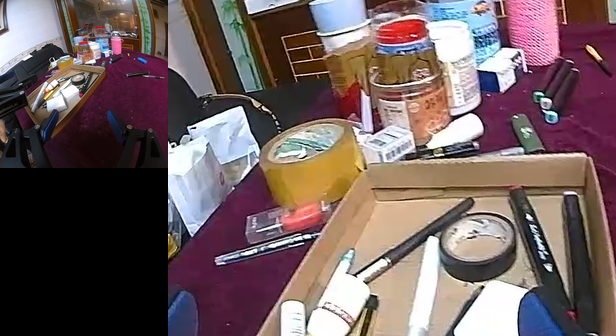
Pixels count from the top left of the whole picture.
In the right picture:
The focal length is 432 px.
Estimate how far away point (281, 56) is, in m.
1.577
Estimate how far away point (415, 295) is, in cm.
29.8
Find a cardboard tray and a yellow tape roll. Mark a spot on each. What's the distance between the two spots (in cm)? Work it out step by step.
Cardboard tray: pixel (599, 230), depth ≈ 25.8 cm
Yellow tape roll: pixel (311, 160), depth ≈ 42.2 cm
Offset across the image ≈ 21.5 cm
Depth offset = 42.2 - 25.8 = 16.4 cm
Total distance = √(offset across the image² + depth offset²) = √(21.5² + 16.4²) = 27.0 cm
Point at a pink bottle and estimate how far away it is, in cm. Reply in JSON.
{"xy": [530, 20], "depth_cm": 56.6}
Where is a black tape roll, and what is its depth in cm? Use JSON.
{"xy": [478, 248], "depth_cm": 30.7}
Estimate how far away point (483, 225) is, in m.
0.319
